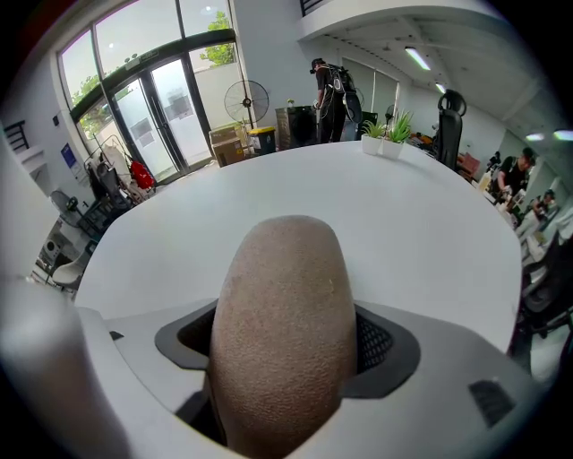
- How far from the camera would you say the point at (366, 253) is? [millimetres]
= 123
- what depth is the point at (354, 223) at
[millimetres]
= 149
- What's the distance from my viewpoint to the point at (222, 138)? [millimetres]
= 2074
